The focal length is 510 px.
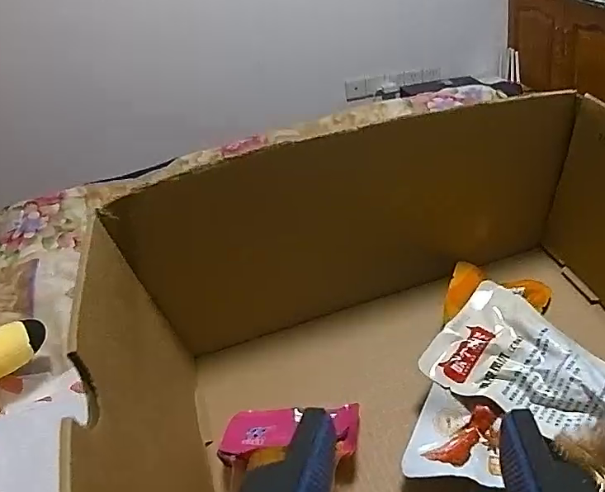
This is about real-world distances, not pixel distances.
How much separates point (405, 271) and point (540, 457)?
0.25m

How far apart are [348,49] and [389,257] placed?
5.968ft

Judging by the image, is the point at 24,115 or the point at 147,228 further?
the point at 24,115

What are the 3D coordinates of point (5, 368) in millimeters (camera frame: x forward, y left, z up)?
(601, 421, -151)

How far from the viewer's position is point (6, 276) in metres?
0.94

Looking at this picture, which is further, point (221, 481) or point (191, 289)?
point (191, 289)

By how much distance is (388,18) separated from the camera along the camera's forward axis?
1.90 m

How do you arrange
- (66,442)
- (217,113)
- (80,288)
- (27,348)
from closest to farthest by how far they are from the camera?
1. (66,442)
2. (80,288)
3. (27,348)
4. (217,113)

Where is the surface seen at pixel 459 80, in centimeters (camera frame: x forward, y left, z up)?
(207.2, -65.6, 74.0)

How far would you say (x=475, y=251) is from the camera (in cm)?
33.8

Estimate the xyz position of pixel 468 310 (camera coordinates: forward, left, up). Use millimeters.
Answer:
(275, -94, -37)

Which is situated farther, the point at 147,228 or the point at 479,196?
the point at 479,196

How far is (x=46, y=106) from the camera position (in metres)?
1.75

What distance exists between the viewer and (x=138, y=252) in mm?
278

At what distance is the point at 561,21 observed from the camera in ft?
5.34

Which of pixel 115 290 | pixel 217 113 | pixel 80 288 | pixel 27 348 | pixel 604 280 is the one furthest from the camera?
pixel 217 113

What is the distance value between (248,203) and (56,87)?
1823 millimetres

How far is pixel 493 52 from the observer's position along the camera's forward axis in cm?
207.0

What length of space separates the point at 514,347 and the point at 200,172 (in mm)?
192

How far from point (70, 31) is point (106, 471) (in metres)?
1.90

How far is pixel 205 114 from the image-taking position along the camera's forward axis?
1964 millimetres

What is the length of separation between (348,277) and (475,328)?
0.09 meters

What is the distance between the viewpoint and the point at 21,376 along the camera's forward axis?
26.33 inches
